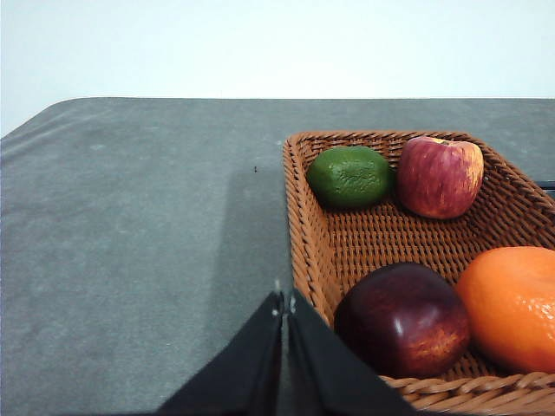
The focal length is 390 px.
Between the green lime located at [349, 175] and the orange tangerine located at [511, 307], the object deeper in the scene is the green lime.
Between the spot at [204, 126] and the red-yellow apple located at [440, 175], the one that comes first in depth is the red-yellow apple located at [440, 175].
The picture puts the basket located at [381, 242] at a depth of 33.6 cm.
